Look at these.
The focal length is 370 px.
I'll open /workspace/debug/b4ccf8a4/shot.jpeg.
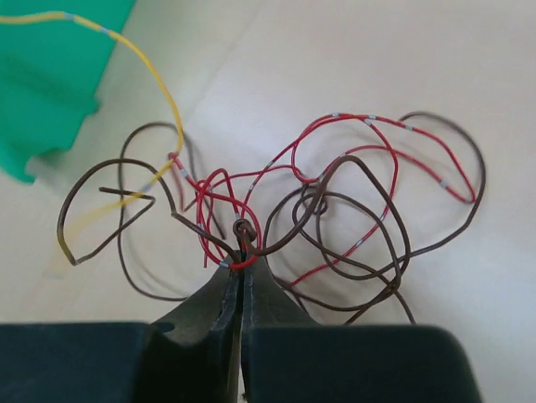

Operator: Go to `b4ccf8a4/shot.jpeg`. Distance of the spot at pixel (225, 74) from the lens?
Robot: 20.8 centimeters.
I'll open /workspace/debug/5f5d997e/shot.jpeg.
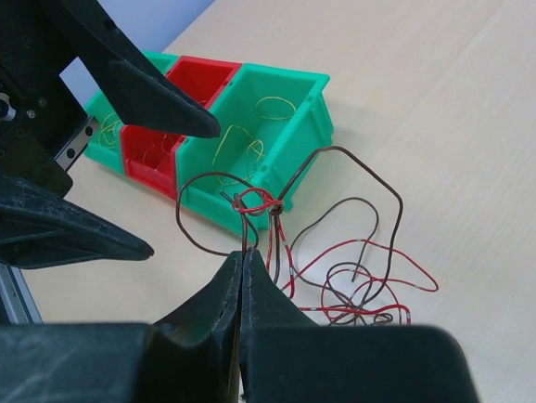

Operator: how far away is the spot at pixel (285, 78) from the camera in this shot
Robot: 41.1 centimeters.
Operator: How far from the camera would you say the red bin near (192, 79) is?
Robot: 50.7 centimeters.
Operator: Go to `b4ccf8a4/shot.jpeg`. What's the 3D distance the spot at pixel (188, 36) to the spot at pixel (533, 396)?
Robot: 24.6 centimeters.
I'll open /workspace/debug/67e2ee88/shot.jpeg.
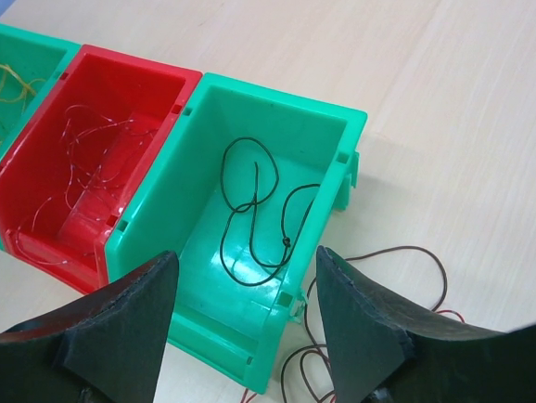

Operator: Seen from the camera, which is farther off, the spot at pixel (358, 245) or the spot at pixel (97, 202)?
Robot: The spot at pixel (97, 202).
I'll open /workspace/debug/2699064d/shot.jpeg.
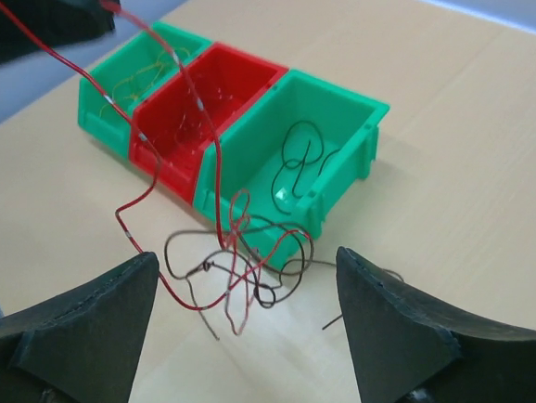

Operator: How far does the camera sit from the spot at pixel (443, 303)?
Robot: 9.1 centimeters.
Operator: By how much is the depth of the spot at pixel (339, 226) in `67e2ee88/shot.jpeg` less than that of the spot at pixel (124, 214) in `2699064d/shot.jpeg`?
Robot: 14.2 centimeters.
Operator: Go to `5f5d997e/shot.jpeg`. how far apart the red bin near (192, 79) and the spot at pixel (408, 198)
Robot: 32.9 centimeters.
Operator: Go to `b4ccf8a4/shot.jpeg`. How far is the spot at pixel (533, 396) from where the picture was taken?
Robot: 14.8 centimeters.
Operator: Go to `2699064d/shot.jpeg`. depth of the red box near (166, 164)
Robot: 40.0 centimeters.
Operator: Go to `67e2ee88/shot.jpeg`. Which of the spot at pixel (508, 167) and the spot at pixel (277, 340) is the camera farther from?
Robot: The spot at pixel (508, 167).
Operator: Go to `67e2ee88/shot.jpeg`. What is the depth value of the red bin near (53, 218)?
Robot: 30.8 centimeters.
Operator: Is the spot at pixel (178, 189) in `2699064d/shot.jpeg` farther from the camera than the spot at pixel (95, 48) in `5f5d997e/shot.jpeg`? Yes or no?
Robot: Yes.
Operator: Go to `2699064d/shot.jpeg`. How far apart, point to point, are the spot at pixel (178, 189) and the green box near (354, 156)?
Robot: 18.7 centimeters.
